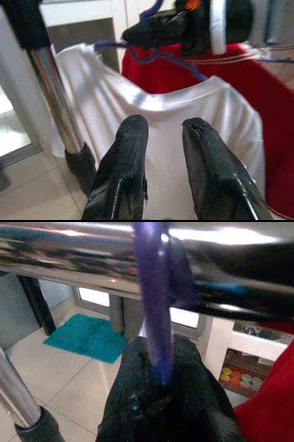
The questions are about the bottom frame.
Next, the distance between the spot at pixel 192,369 and the spot at pixel 52,432.
A: 0.090 meters B: 0.060 meters C: 0.204 meters D: 0.135 meters
-> C
Given 0.13 meters, is the spot at pixel 52,432 nearer the camera than that?
A: No B: Yes
-> A
Let me check the distance from the spot at pixel 19,427 to the spot at pixel 146,400.
A: 0.184 meters B: 0.102 meters
-> A
Can you tell me which is farther away, the spot at pixel 19,427 or the spot at pixel 146,400?
A: the spot at pixel 146,400 B: the spot at pixel 19,427
-> B
The spot at pixel 115,415 and the spot at pixel 138,367: distance?
-> 0.016 meters
